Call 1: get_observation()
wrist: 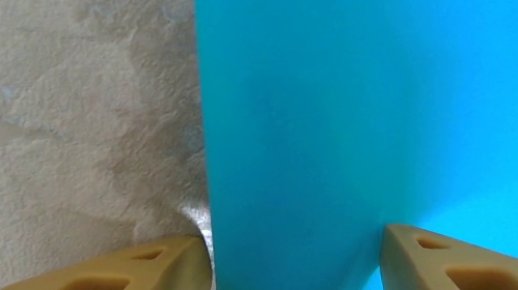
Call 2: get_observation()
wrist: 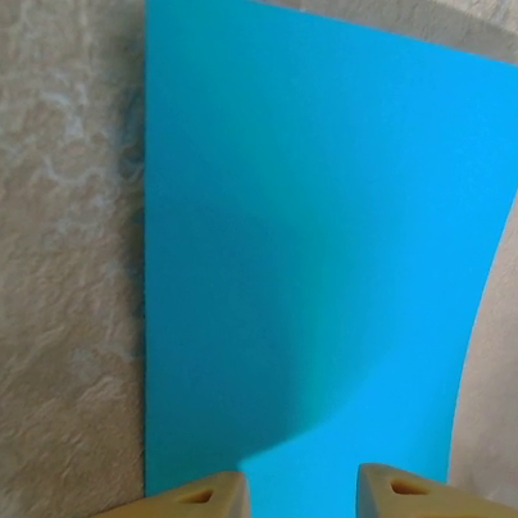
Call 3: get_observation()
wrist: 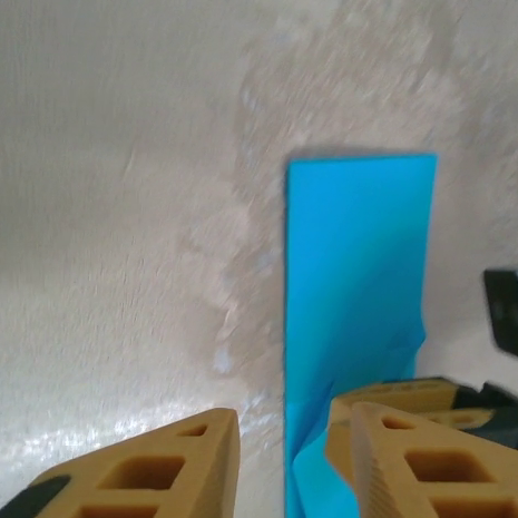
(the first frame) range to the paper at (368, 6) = 7.5 cm
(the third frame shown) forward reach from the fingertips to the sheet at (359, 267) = 11.1 cm
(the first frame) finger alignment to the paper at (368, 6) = 1.5 cm to the right, then 5.4 cm up
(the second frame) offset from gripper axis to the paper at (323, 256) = 0.5 cm to the right, then 4.1 cm up
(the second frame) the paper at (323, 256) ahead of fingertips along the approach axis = 1.4 cm
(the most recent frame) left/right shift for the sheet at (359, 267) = 3.2 cm to the right
